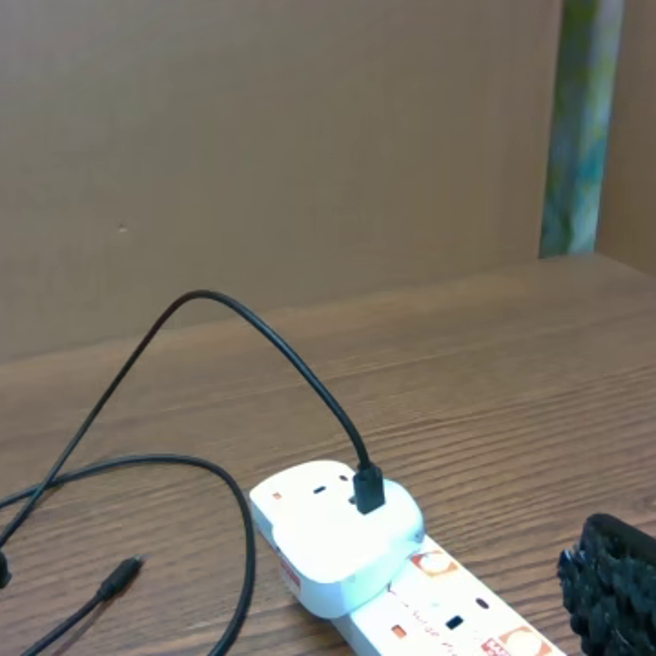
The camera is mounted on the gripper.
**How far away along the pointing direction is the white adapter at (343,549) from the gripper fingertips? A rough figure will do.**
0.13 m

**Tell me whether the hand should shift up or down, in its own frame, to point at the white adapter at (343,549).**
down

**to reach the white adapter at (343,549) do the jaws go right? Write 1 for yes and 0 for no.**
1

